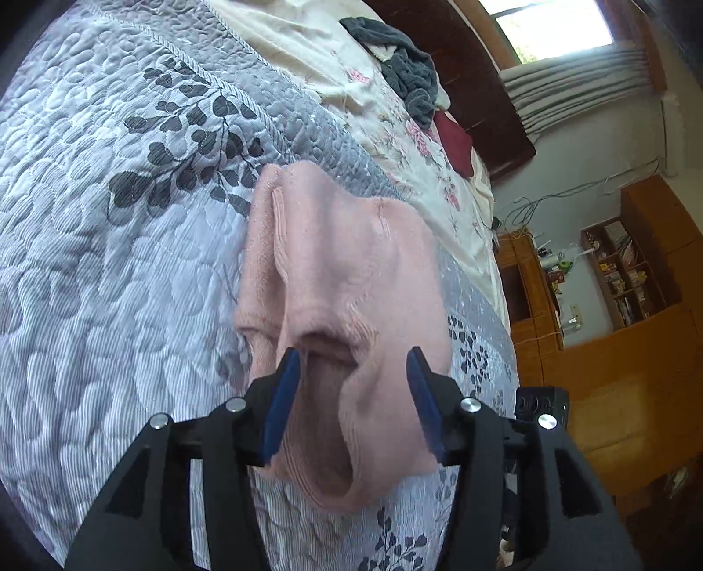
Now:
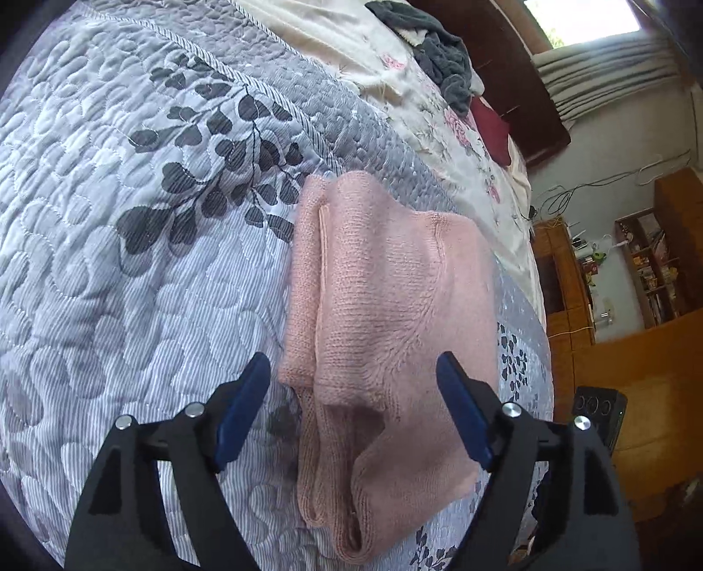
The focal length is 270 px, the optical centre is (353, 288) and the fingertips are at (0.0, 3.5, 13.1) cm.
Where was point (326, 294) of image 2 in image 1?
[279, 259]
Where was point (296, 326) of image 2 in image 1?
[250, 282]
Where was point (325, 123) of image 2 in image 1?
[285, 124]
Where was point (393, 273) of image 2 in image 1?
[339, 246]
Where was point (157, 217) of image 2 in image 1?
[140, 182]
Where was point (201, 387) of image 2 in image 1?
[159, 322]
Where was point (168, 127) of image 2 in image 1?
[155, 116]
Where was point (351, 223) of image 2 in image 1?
[299, 200]
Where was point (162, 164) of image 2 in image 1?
[149, 143]
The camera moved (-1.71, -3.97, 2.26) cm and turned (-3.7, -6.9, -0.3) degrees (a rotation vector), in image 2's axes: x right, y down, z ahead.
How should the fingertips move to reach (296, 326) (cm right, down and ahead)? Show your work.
Same point in image 1: (250, 282)
Lens distortion: small
Corrected for the turn = (250, 282) rotated by (3.7, 6.9, 0.3) degrees = (286, 265)
Parallax in y = 265 - 326 = -61 px
Pixels from centre = 265 - 288 = -23 px
Depth = (focal length · move down - pixels from centre · move ahead) / parallax = (270 · (-3.97) - (-23) · 2.26) / (-61) = (-1071.9 - (-51.98)) / (-61) = -1019.92 / (-61) = 16.7 cm
Right of the camera = (x - centre x) · depth / focal length = (296 - 353) · 16.7 / 270 = -3.5 cm
Down from the camera = (y - centre y) · depth / focal length = (326 - 288) · 16.7 / 270 = 2.4 cm
From the fingertips = (right, down, depth) - fingertips = (-3.5, 2.4, 16.7) - (0.0, 3.5, 13.1) = (-3.5, -1.1, 3.6) cm
If I closed now, would that point be between the fingertips? no
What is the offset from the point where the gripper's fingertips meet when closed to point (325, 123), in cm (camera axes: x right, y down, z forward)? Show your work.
Same point in image 1: (285, 124)
Lens distortion: too large to triangulate
Estimated depth ≈ 23.0 cm
Right of the camera ≈ -2.7 cm
Down from the camera ≈ -16.3 cm
From the fingertips = (right, down, depth) - fingertips = (-2.7, -16.3, 23.0) - (0.0, 3.5, 13.1) = (-2.7, -19.8, 9.9) cm
If I closed now, would that point be between the fingertips? no
